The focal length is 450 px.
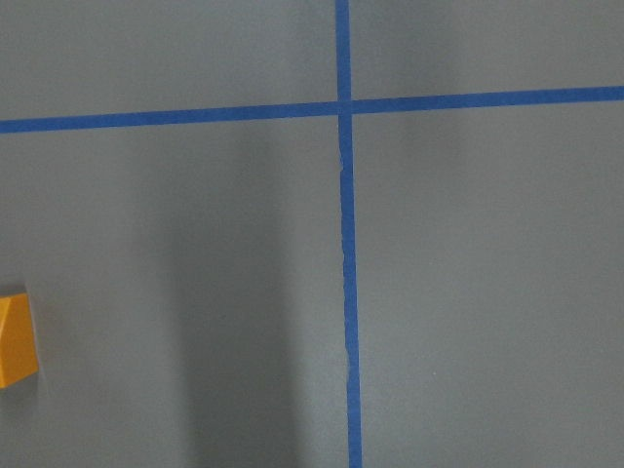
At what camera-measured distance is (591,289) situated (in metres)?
0.33

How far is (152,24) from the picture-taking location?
0.34m

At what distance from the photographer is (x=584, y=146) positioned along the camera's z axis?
322 mm

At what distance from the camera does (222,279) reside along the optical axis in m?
0.34

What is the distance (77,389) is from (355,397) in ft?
0.72

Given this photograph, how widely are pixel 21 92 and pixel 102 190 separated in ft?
0.32

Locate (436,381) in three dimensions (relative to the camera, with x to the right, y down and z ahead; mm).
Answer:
(93, 113, 340)

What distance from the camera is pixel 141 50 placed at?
337mm

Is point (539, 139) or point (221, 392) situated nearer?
point (539, 139)

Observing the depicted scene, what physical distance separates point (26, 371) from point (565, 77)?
1.491 feet

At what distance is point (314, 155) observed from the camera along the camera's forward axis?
33.4 centimetres

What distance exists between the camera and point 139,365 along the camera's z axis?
0.35 m

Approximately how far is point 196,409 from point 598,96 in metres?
0.38

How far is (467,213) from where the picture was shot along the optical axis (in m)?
0.33

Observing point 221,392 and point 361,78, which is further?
point 221,392

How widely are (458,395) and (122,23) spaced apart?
0.38 m

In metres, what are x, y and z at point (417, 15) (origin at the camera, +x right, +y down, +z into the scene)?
(0.075, -0.156, 0.323)

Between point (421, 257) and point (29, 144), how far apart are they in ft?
1.02

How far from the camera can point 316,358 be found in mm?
344

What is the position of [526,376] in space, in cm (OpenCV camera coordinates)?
(15.9, 10.8, 33.6)
